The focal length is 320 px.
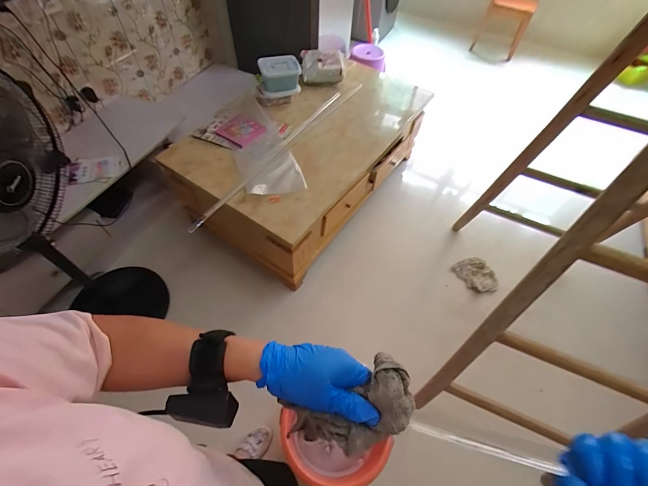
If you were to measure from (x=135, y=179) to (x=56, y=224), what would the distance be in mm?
493

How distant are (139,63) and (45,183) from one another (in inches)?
28.61

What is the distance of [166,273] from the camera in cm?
157.6

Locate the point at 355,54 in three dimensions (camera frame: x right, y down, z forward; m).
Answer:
(0.201, -1.195, 2.007)

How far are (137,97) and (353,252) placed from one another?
55.22 inches

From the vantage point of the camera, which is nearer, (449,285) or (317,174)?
(317,174)

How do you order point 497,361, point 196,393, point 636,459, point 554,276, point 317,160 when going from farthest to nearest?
point 497,361 → point 317,160 → point 554,276 → point 196,393 → point 636,459

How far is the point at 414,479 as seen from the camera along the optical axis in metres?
0.91

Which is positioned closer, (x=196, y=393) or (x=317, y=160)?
(x=196, y=393)

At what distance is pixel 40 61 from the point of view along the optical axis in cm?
119.9

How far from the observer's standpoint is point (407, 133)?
1.69m

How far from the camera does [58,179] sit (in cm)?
125.4

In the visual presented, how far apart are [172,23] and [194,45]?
0.587ft

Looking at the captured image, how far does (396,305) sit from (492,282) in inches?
19.47

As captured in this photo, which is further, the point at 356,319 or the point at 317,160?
the point at 356,319

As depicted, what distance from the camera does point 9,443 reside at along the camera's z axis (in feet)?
0.58

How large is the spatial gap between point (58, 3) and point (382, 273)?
5.893 feet

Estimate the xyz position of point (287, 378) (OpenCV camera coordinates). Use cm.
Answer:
(-4.1, 15.1, 35.3)

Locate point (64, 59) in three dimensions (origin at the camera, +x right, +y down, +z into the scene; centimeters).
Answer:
(-105.1, -74.4, 128.0)

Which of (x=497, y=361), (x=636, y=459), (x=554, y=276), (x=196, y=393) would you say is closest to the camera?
(x=636, y=459)

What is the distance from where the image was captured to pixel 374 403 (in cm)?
33.7

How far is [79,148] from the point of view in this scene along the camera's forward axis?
4.726 ft

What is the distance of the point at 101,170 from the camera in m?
1.31
